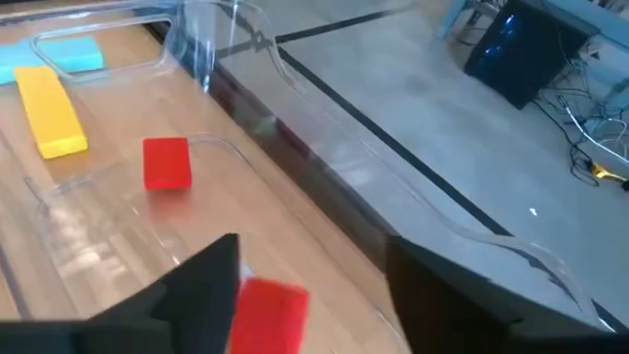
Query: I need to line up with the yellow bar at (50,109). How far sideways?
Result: 17.7 cm to the left
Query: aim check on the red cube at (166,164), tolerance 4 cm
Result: no
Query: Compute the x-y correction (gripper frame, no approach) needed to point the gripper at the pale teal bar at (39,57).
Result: 21.4 cm to the left and 5.9 cm up
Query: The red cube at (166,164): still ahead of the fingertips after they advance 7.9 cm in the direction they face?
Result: yes
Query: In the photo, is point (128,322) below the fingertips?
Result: yes
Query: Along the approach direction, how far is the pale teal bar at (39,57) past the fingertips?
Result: about 22.4 cm
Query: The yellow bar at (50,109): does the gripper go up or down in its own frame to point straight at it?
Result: up
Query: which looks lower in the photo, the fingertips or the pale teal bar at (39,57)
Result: the fingertips
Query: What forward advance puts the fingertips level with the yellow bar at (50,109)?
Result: about 16.6 cm
